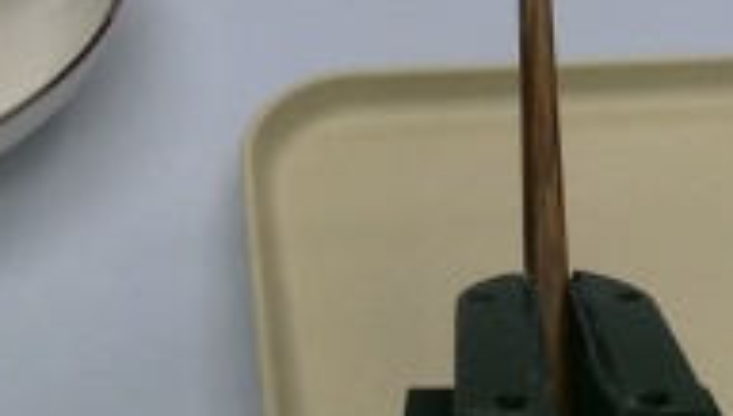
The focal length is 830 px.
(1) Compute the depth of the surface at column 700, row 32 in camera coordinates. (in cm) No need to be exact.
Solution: 30 cm
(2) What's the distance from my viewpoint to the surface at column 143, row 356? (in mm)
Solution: 197 mm
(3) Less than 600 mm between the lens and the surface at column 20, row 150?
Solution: Yes
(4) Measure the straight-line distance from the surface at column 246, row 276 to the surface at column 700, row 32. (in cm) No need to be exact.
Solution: 19 cm
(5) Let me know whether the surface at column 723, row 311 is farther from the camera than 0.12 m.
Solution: Yes
